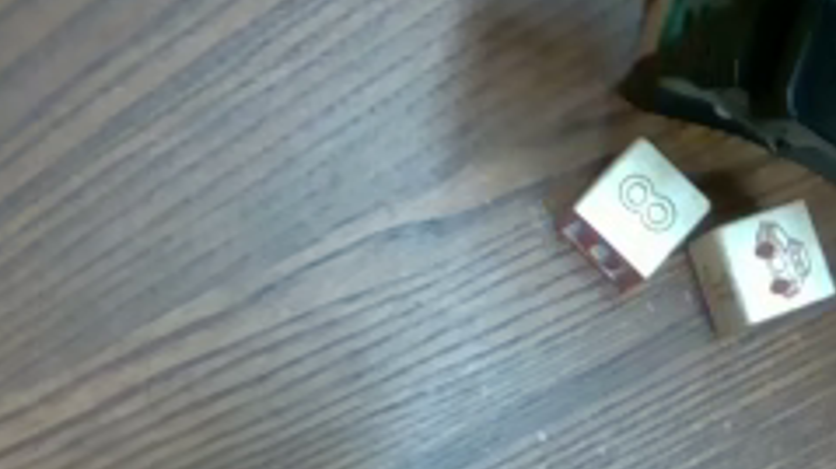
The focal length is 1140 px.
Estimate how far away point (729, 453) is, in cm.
36.2
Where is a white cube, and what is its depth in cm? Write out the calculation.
Pixel: (760, 264)
Endpoints: (705, 288), (820, 246)
Apparent size = √((820 - 705)² + (288 - 246)²) = 122 px
Actual size ≈ 3.6 cm
Distance from the camera = focal length · actual size / apparent size = 1140 · 3.6 / 122 = 33.6 cm
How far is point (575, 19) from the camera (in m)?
0.363
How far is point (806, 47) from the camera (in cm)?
24.9
